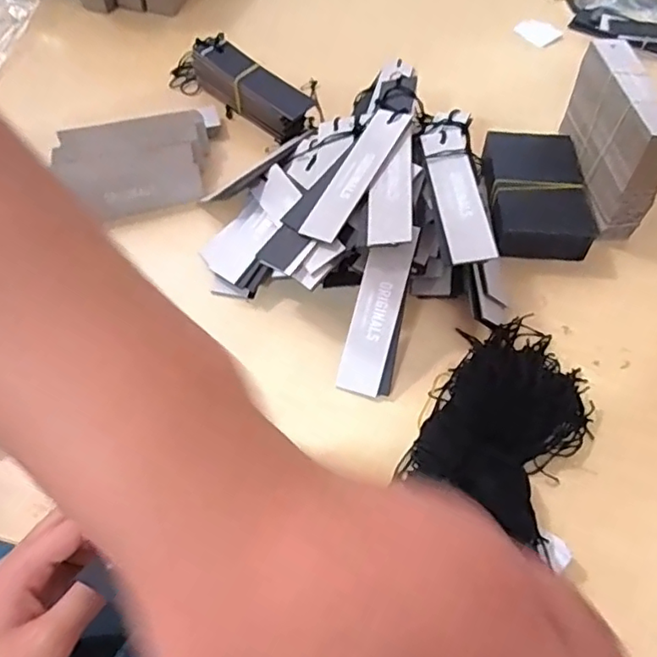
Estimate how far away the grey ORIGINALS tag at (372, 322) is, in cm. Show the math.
Opposite edges: (389, 245), (361, 395)
True size ≈ 11.1 cm
Size in the image = √((389 - 361)² + (395 - 245)²) = 153 px
Focal length ≈ 580 px
Depth = focal length · true size / size in the image = 580 · 11.1 / 153 = 42.1 cm
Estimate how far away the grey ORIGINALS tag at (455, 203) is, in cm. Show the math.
Opposite edges: (440, 126), (478, 262)
True size ≈ 10.6 cm
Size in the image = √((478 - 440)² + (262 - 126)²) = 141 px
Depth = focal length · true size / size in the image = 580 · 10.6 / 141 = 43.6 cm
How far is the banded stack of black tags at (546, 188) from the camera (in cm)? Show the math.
Opposite edges: (539, 133), (539, 259)
True size ≈ 11.4 cm
Size in the image = 259 - 133 = 126 px
Depth = focal length · true size / size in the image = 580 · 11.4 / 126 = 52.5 cm
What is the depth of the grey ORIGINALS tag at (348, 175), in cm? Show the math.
Opposite edges: (396, 114), (313, 238)
True size ≈ 11.5 cm
Size in the image = √((396 - 313)² + (238 - 114)²) = 149 px
Depth = focal length · true size / size in the image = 580 · 11.5 / 149 = 44.8 cm
